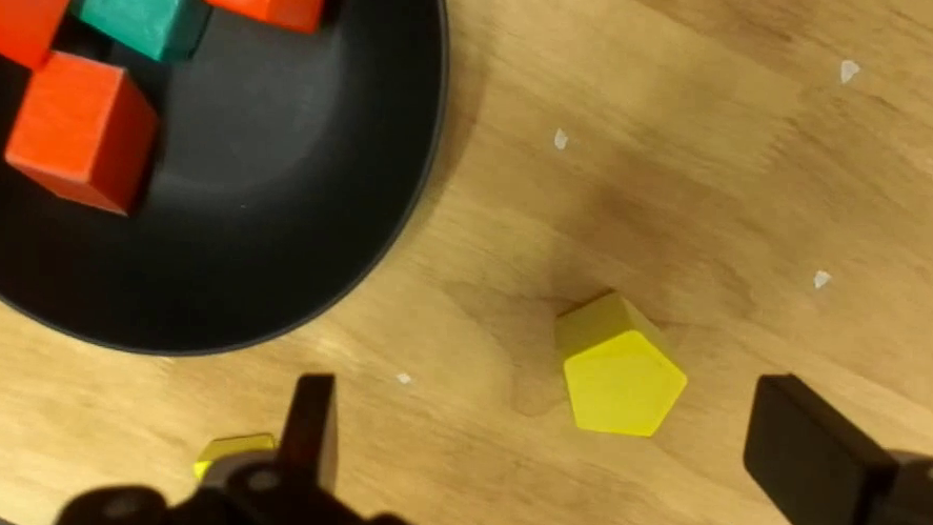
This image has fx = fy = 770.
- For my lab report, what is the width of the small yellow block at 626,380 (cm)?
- around 3.4 cm
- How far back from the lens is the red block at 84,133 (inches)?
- around 9.2 in
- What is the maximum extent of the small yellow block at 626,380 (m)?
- around 0.050 m
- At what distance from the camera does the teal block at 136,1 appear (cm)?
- around 23.4 cm
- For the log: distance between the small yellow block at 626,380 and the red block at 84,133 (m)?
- around 0.185 m
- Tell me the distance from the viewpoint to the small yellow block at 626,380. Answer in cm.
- around 24.9 cm
